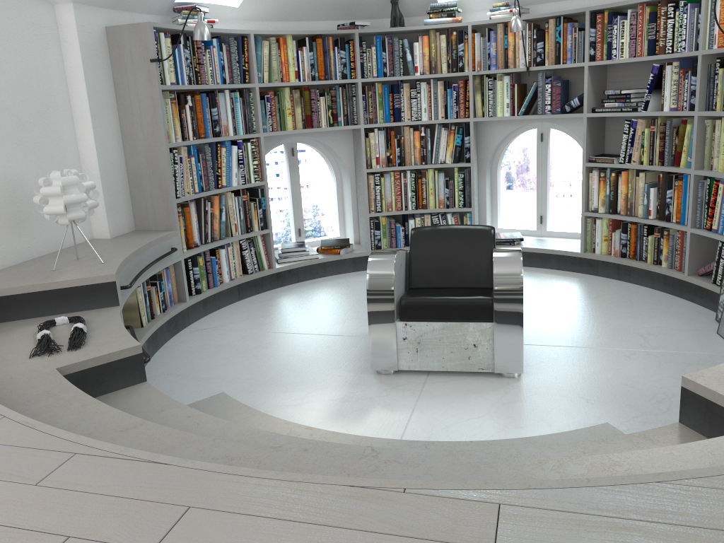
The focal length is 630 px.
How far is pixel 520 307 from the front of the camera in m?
3.22

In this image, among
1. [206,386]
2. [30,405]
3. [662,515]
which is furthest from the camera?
[206,386]

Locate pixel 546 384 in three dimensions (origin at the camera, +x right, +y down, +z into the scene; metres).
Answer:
(0.95, 0.68, 3.24)

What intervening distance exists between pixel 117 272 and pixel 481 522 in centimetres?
264

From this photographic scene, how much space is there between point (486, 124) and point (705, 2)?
2.03 m

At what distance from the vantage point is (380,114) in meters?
5.41

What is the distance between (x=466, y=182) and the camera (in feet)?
18.0

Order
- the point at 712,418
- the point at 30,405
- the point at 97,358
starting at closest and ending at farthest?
the point at 712,418 → the point at 30,405 → the point at 97,358

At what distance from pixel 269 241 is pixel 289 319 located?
93 centimetres

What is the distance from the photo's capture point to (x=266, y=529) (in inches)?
47.5

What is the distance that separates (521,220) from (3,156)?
26483mm

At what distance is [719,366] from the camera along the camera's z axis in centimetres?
216

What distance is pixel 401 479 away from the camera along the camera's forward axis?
1633mm

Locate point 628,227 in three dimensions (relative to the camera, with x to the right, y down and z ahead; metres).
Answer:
(2.04, -0.19, 4.80)

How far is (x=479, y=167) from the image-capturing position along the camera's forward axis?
5.72 meters

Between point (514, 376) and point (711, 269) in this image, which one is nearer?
point (514, 376)

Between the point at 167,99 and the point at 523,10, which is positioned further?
the point at 523,10

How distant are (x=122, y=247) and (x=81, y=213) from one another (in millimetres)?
533

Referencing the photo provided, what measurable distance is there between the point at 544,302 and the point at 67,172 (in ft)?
10.5

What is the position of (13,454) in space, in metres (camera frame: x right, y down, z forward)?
(-0.85, 0.49, 1.54)

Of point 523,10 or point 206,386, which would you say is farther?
point 523,10

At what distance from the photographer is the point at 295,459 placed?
1.75 metres

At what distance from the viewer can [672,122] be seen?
14.2 ft
